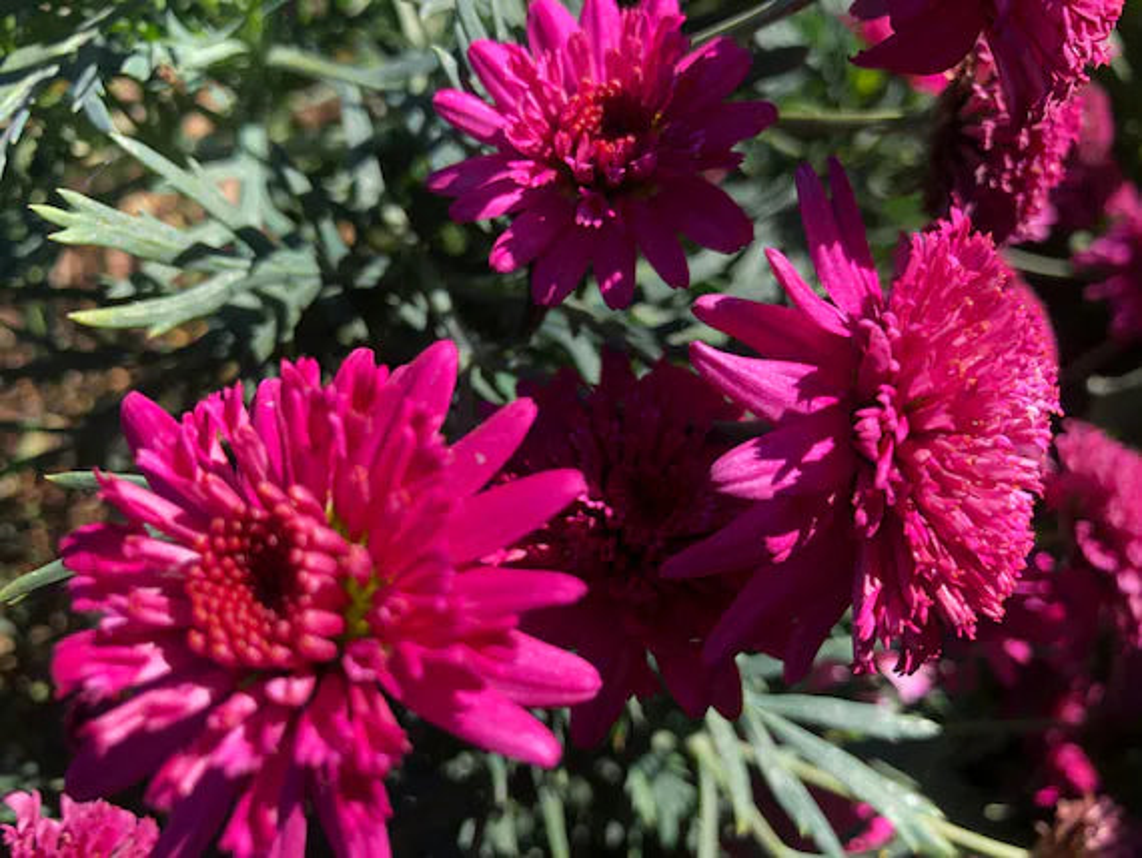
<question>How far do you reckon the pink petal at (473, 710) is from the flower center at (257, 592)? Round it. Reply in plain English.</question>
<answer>Somewhere around 3 cm.</answer>
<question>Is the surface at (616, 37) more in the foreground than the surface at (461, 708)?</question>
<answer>nope</answer>
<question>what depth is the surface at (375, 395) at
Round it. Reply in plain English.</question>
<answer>18 cm, roughly.</answer>
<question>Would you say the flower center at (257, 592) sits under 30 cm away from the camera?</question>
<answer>yep</answer>
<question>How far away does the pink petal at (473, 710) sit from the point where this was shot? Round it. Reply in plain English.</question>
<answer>Depth: 17 cm.</answer>
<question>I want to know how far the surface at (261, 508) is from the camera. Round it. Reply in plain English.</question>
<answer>Roughly 17 cm.</answer>
